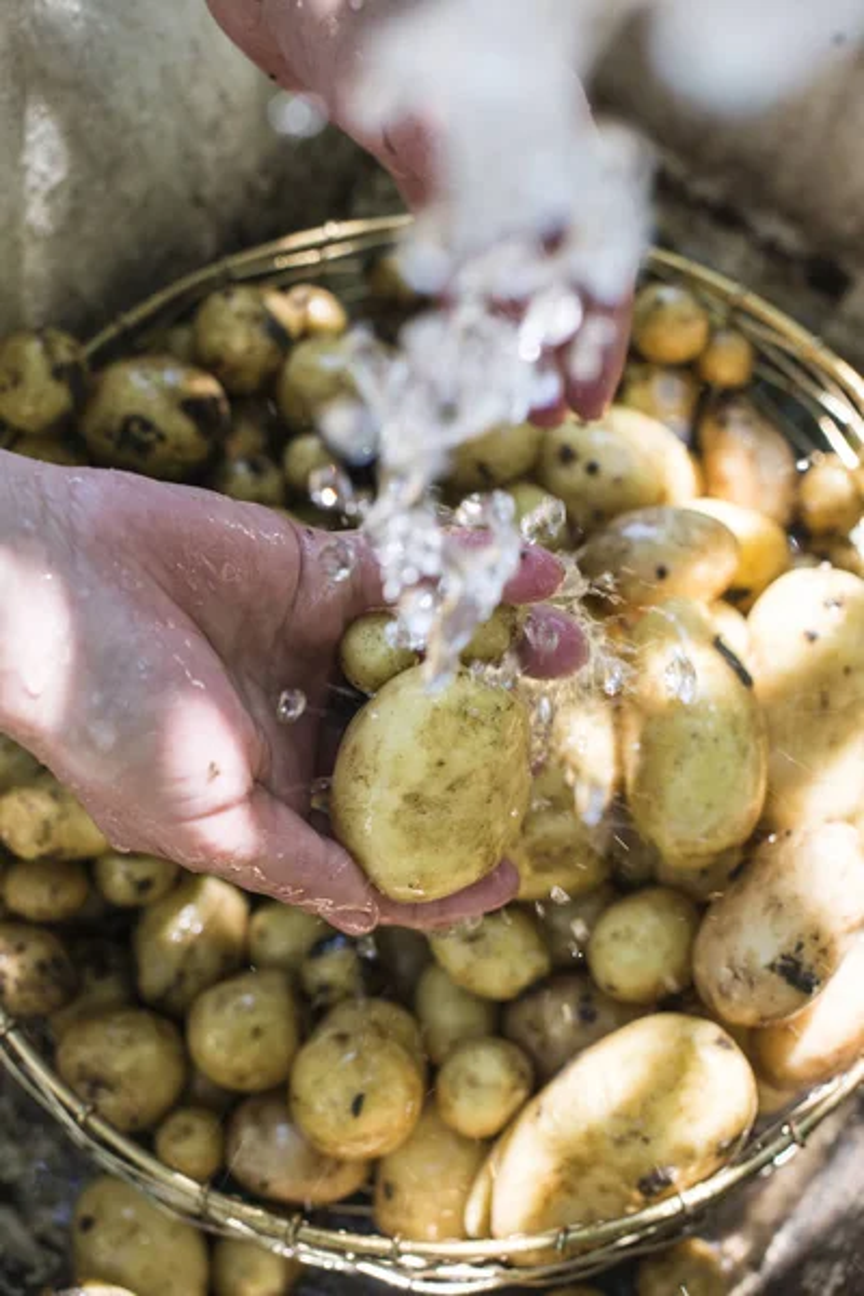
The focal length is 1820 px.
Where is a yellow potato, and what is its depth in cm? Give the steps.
Location: (625, 1126)
Opposite edges: (491, 1212), (741, 1053)
Size in the image = √((741 − 491)² + (1212 − 1053)²) = 296 px
Physical size ≈ 7.5 cm
Depth = focal length × physical size ÷ size in the image = 1820 × 7.5 ÷ 296 = 46.1 cm
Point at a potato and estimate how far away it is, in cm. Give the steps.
Location: (692, 737)
Opposite edges: (677, 601), (703, 860)
Size in the image = √((703 − 677)² + (860 − 601)²) = 260 px
Physical size ≈ 6.7 cm
Depth = focal length × physical size ÷ size in the image = 1820 × 6.7 ÷ 260 = 46.9 cm
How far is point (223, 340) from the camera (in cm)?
56.0
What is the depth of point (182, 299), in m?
0.597
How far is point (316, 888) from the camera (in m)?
0.429
